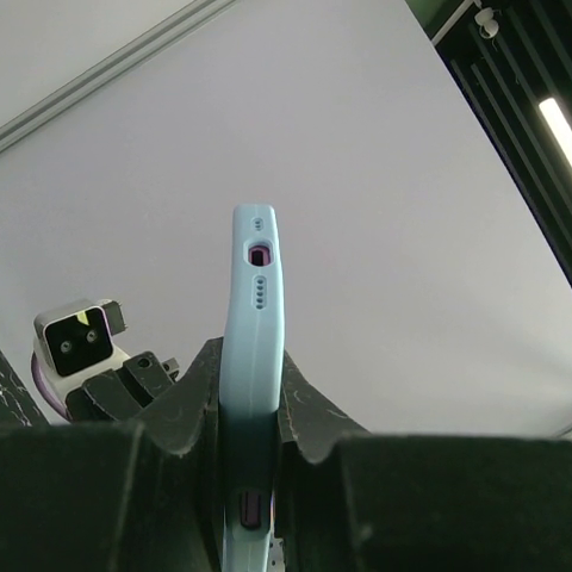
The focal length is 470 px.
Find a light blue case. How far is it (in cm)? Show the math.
Location: (254, 333)
Opposite edges: (219, 386), (279, 390)
Size in pixels = √((279 - 219)² + (390 - 386)²) = 60 px
Real size ≈ 1.3 cm
Distance = focal length × real size / size in pixels = 470 × 1.3 / 60 = 10.2 cm
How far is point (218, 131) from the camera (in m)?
0.837
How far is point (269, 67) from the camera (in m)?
0.826
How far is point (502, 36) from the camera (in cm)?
219.1
